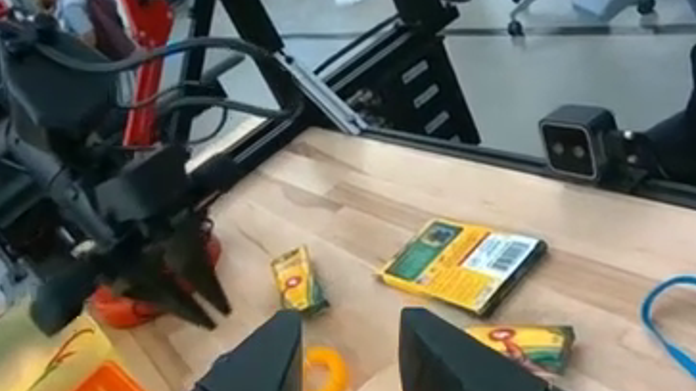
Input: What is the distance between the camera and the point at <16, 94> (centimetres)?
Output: 36.0 cm
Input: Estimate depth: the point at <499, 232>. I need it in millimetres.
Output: 458 mm
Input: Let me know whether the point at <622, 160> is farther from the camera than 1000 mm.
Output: nope
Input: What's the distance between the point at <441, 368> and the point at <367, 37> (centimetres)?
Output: 90.2 cm
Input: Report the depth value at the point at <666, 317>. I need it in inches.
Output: 13.8 in
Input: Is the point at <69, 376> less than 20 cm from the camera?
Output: nope
